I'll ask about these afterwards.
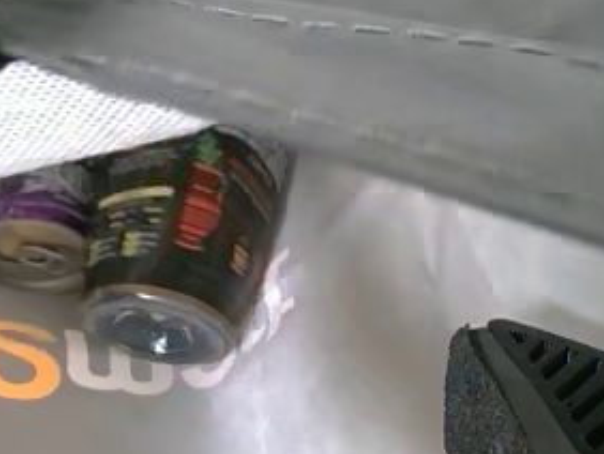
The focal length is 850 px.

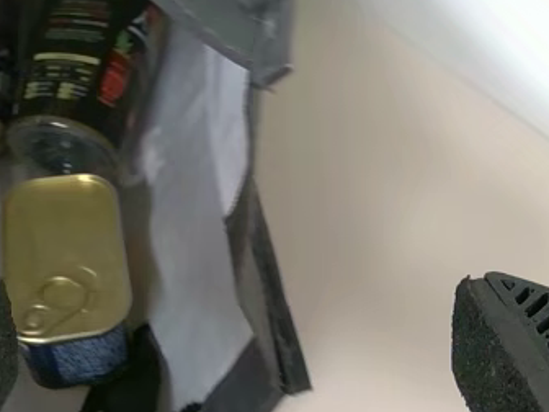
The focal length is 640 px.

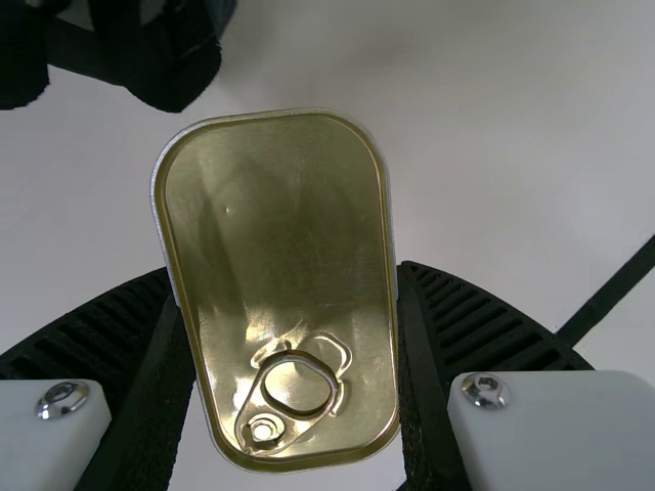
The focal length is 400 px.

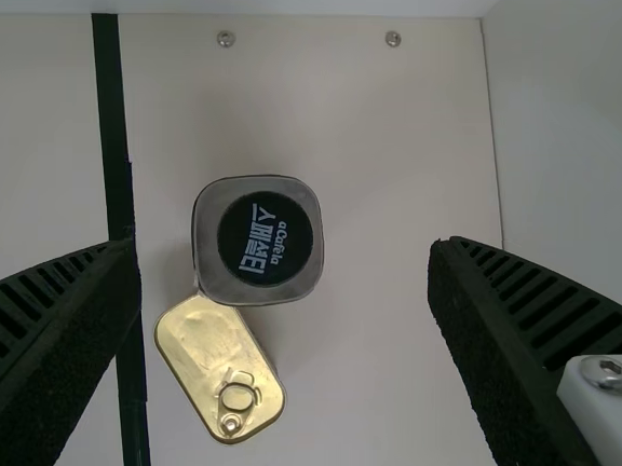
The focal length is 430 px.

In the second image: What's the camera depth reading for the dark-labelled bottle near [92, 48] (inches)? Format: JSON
{"value_in": 13.7}

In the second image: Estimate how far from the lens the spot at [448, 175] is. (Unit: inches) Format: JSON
{"value_in": 15.4}

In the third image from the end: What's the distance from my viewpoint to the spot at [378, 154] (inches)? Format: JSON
{"value_in": 15.6}

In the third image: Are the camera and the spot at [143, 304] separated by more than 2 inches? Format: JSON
{"value": true}

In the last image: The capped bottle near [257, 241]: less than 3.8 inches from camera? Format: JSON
{"value": false}

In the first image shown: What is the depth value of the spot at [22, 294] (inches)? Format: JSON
{"value_in": 13.6}

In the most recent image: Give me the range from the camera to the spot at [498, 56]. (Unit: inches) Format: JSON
{"value_in": 14.0}

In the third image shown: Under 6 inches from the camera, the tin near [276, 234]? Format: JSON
{"value": true}

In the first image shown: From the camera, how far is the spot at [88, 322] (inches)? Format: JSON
{"value_in": 12.8}

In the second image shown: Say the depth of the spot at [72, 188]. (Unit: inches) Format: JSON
{"value_in": 12.1}

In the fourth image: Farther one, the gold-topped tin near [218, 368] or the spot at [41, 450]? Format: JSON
{"value": "gold-topped tin near [218, 368]"}

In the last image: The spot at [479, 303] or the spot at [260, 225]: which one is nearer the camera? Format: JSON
{"value": "spot at [479, 303]"}

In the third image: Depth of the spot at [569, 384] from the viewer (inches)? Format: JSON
{"value_in": 2.5}

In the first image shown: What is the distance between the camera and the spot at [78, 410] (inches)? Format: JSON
{"value_in": 12.7}

